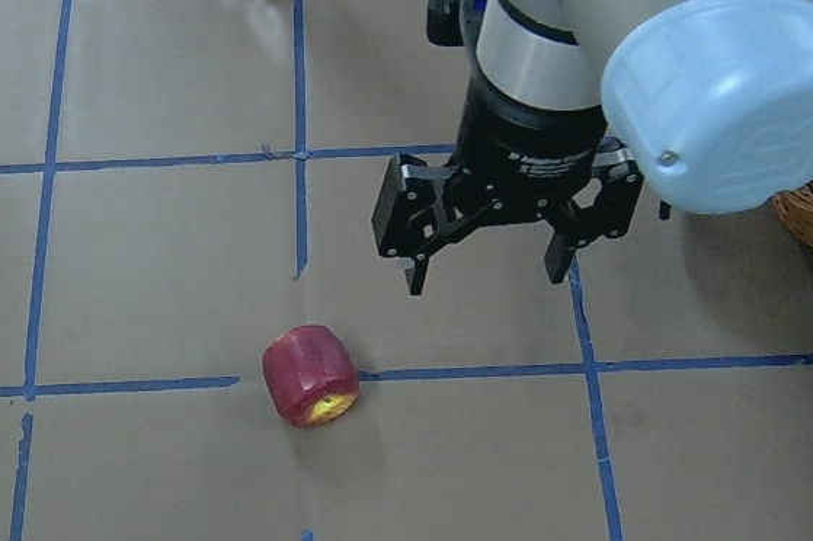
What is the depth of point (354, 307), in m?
0.911
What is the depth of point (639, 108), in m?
0.353
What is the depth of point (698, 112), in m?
0.331
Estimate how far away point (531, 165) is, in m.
0.517
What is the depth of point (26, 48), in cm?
105.4
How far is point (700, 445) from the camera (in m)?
0.838
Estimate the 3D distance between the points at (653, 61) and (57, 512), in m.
0.625
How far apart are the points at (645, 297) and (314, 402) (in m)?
0.318
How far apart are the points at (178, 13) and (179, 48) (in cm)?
4.9
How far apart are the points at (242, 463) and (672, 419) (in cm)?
36.4
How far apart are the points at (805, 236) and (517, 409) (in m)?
0.310
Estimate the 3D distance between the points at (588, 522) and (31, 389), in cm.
48.7
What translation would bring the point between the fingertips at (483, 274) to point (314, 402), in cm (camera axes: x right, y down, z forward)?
-10.3, 8.4, 16.9
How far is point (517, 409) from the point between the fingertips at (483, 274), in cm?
23.8
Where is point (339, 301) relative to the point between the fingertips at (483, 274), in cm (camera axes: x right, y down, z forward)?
-7.8, -0.6, 25.7
